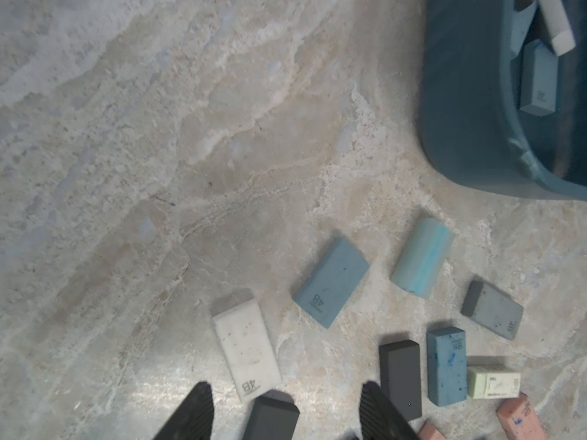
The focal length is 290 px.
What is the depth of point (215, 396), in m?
0.154
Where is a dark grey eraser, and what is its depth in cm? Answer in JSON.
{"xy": [273, 418], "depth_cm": 15.4}
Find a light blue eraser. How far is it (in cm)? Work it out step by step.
Pixel: (426, 248)
Endpoints: (408, 291), (438, 222)
Span in the image = √((438 − 408)² + (291 − 222)²) = 75 px
True span ≈ 4.4 cm
Distance = focal length × true span ÷ span in the image = 290 × 4.4 ÷ 75 = 17.0 cm
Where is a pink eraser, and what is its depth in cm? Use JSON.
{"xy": [517, 415], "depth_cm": 20.7}
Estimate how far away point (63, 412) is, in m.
0.134
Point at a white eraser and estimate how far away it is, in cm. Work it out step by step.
Pixel: (238, 324)
Endpoints: (233, 307), (263, 392)
Span in the image = √((263 − 233)² + (392 − 307)²) = 90 px
True span ≈ 4.6 cm
Distance = focal length × true span ÷ span in the image = 290 × 4.6 ÷ 90 = 14.8 cm
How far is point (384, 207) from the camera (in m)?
0.182
